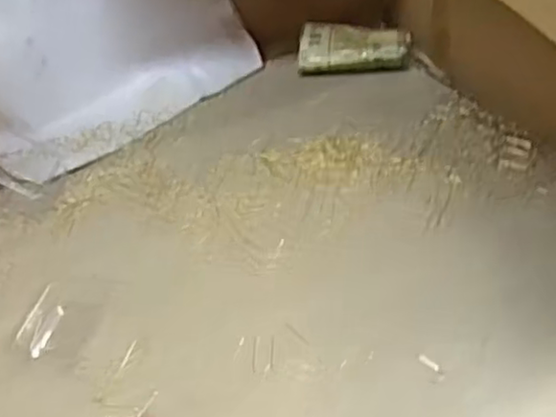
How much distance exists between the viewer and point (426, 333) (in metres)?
0.559

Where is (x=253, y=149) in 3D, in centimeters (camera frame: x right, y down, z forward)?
(-2.9, -7.1, 80.7)

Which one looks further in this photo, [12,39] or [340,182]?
[12,39]

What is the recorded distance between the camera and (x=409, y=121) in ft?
2.677

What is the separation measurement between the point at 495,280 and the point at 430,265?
0.057 m

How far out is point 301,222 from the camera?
69.1 centimetres

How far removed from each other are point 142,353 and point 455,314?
0.265 meters

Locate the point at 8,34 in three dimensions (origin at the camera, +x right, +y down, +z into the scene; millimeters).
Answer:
(-365, -235, 902)

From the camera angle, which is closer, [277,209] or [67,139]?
[277,209]

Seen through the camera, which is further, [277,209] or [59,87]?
[59,87]

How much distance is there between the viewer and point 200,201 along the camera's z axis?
739 mm

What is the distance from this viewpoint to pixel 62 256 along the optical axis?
2.271ft

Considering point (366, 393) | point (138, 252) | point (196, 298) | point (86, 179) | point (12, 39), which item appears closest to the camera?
point (366, 393)

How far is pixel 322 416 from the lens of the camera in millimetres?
512

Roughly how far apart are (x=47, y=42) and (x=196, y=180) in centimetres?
33.1

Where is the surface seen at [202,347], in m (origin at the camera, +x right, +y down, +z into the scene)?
(-0.063, 0.117, 0.569)

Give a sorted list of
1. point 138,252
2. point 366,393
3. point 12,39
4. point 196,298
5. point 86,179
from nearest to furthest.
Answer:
point 366,393 < point 196,298 < point 138,252 < point 86,179 < point 12,39

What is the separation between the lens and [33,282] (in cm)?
66.6

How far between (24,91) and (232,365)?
0.533 meters

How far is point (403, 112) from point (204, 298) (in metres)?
0.374

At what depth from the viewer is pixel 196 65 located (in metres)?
0.963

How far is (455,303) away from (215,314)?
0.206 meters

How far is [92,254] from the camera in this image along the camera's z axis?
27.14 inches
